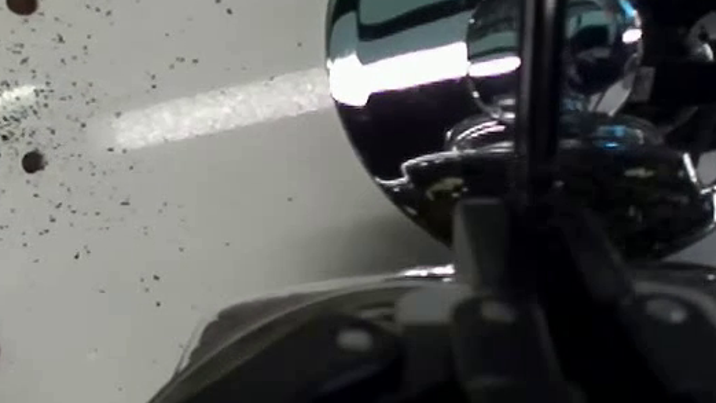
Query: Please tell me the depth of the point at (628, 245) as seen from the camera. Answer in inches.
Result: Somewhere near 10.6in.
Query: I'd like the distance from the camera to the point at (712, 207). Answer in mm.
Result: 264mm from the camera.
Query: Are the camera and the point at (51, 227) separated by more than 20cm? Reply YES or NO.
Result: YES.
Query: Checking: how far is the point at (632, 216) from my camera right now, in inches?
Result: I'd say 10.4in.
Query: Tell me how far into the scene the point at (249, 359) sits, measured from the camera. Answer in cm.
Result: Estimated at 11.8cm.
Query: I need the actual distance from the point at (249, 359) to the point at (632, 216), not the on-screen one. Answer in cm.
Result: Close to 16.9cm.
